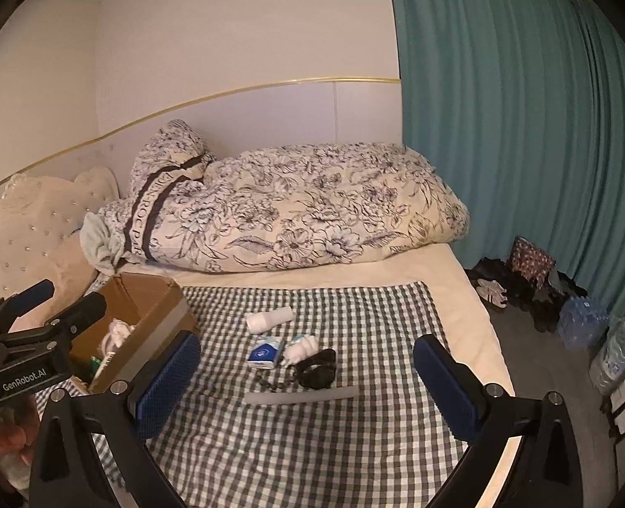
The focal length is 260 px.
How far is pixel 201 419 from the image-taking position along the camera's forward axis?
0.34 metres

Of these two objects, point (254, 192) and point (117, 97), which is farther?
point (117, 97)

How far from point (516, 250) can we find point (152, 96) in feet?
8.65

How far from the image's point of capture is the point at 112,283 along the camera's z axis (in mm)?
471

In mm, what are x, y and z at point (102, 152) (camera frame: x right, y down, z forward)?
(-1616, -797, 1367)

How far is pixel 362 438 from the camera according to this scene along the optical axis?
0.985ft

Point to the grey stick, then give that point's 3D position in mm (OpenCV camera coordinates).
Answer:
[302,396], at (-16, 234, 376)

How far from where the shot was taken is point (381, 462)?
263mm

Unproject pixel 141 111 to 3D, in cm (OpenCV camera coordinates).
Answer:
(-110.6, -94.0, 120.8)

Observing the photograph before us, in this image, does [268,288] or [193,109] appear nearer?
[268,288]

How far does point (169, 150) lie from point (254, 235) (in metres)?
0.63

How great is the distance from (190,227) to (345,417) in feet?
2.04

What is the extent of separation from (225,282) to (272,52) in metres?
1.16

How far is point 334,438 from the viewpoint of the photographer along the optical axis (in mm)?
306

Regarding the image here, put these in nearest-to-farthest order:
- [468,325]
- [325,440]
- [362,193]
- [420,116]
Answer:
[325,440], [468,325], [362,193], [420,116]

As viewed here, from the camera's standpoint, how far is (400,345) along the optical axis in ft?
1.44

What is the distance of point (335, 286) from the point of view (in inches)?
24.75

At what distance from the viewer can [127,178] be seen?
1464 mm
